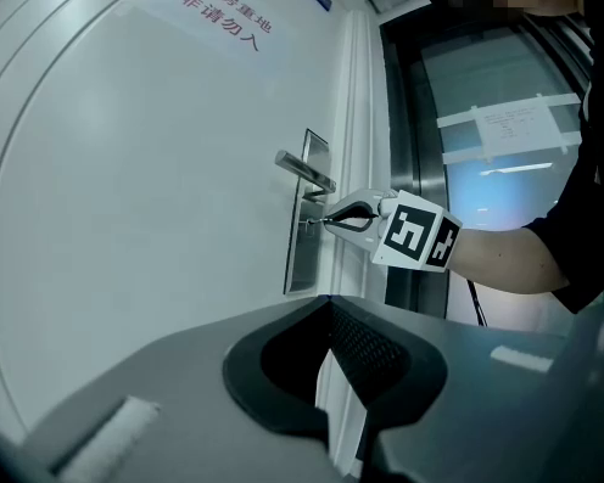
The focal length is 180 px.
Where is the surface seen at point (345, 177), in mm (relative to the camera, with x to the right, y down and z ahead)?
(98, -147, 392)

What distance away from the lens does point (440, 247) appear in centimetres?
15.7

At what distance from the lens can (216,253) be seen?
0.830ft

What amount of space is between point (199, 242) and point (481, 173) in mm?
846

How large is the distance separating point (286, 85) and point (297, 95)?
3.3 centimetres

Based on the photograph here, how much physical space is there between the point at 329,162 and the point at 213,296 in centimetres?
34.7

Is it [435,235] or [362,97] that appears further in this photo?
[362,97]

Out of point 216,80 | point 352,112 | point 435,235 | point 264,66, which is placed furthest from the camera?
point 352,112

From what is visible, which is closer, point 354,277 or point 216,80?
point 216,80

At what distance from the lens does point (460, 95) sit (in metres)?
0.47

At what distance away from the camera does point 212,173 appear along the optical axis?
0.24m

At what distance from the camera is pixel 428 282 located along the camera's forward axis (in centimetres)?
56.6

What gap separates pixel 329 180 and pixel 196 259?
9.72 inches

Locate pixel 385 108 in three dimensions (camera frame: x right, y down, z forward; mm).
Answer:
(343, -556, 596)

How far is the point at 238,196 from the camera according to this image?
26.8 centimetres

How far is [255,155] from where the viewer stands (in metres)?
0.28

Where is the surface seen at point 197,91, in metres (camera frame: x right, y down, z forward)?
(-0.164, -0.212, 0.204)

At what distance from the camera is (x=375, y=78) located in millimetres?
550

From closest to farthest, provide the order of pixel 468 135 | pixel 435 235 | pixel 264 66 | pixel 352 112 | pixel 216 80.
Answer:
pixel 435 235 < pixel 216 80 < pixel 264 66 < pixel 352 112 < pixel 468 135

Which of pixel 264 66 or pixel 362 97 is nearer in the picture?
pixel 264 66

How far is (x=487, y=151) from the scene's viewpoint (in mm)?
423

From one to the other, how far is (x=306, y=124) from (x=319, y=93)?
124 mm

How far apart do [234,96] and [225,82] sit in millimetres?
30
